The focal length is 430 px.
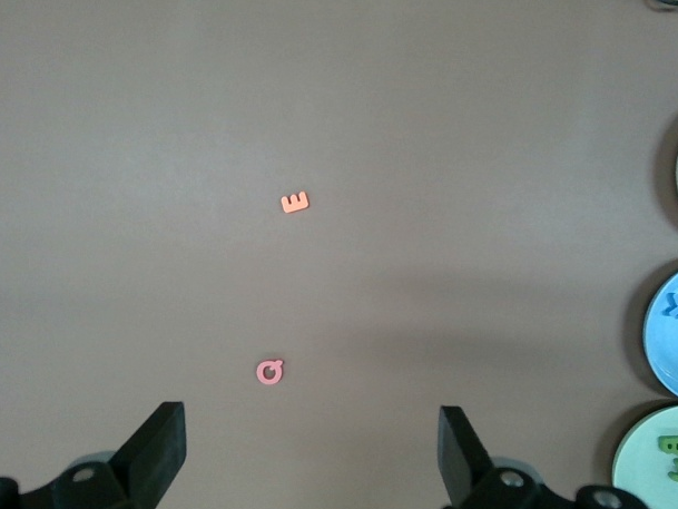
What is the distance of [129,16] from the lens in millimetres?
540

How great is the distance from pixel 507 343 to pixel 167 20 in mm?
603

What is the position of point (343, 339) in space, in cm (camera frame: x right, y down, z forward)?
(0.6, 11.2, 57.2)

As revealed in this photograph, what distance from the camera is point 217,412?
0.577 m

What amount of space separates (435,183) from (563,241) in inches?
7.36

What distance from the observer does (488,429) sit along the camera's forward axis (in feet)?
1.912

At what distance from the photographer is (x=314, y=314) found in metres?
0.569

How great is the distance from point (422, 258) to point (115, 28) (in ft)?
1.591

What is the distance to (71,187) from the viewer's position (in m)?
0.554

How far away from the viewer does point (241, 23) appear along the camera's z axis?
54.2 centimetres

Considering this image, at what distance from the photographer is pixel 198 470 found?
58.3cm

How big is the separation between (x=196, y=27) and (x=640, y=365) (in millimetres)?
734

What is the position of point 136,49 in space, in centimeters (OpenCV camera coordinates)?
(-25.4, -25.7, 54.3)

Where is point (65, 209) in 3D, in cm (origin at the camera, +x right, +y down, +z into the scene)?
(-35.5, -5.8, 55.6)

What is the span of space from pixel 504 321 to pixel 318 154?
0.330 metres

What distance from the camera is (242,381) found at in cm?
57.5

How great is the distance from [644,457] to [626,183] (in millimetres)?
375

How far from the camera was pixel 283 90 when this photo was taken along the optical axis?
549 mm
